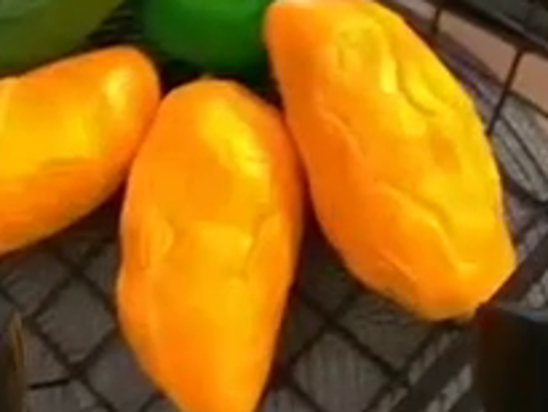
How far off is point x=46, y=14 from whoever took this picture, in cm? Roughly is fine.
31 centimetres or so.
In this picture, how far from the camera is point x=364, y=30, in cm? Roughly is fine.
Its depth is about 27 centimetres.
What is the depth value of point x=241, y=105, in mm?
I'd say 284 millimetres.
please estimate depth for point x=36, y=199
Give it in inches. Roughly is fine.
Depth: 11 inches.
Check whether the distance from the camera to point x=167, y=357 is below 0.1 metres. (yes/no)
No
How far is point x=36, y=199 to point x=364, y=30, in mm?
Estimated: 122 millimetres.
